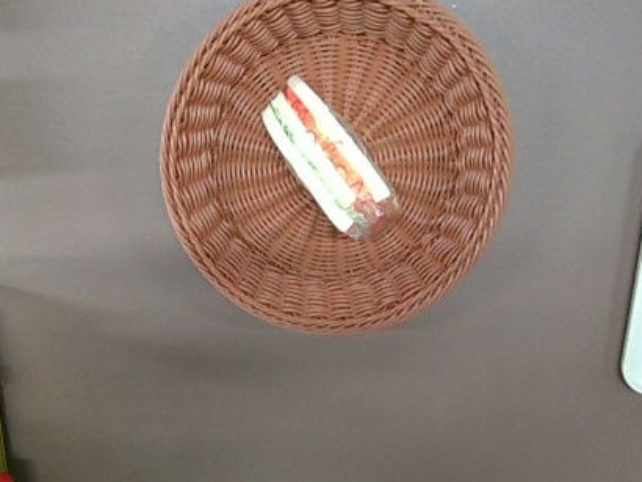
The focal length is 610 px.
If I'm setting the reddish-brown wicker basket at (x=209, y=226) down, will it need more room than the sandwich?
yes
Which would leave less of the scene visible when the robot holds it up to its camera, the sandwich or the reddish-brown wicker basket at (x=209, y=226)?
the reddish-brown wicker basket
